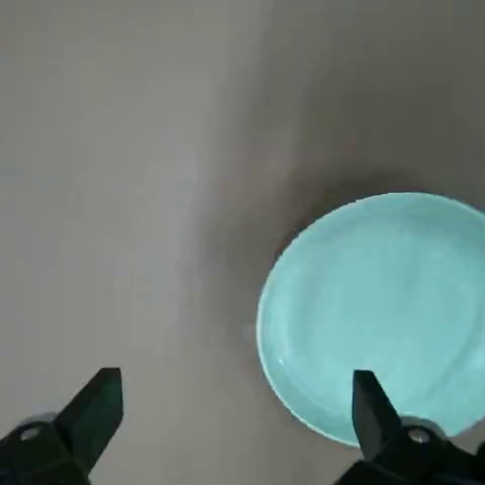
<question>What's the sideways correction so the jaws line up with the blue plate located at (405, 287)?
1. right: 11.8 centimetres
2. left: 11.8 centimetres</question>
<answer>1</answer>
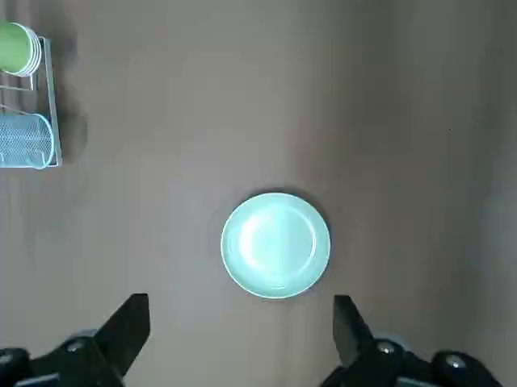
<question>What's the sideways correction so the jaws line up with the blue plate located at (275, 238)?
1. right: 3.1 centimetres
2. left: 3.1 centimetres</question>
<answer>1</answer>
